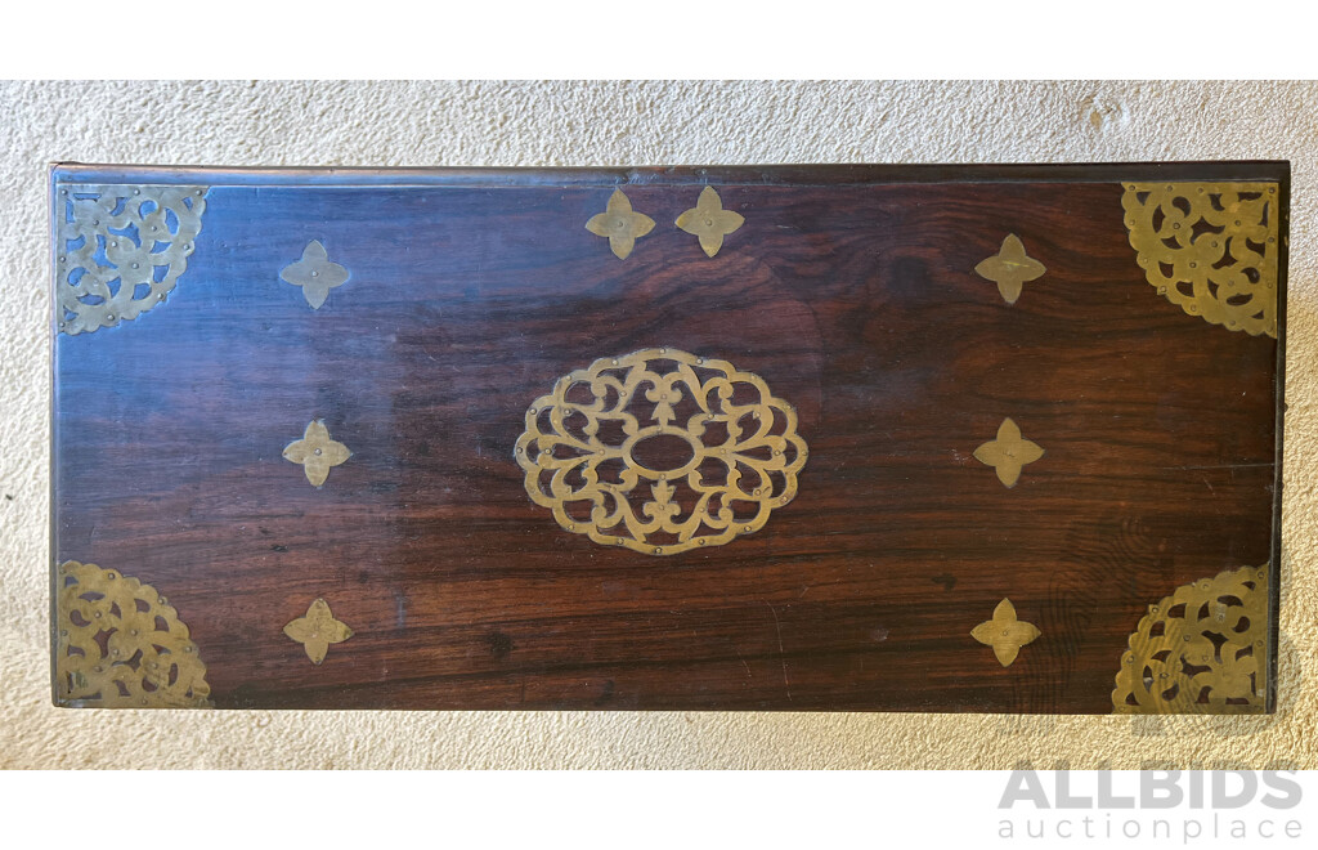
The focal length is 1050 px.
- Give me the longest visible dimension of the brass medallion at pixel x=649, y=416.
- 230 mm
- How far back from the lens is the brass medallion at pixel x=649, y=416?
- 833 mm
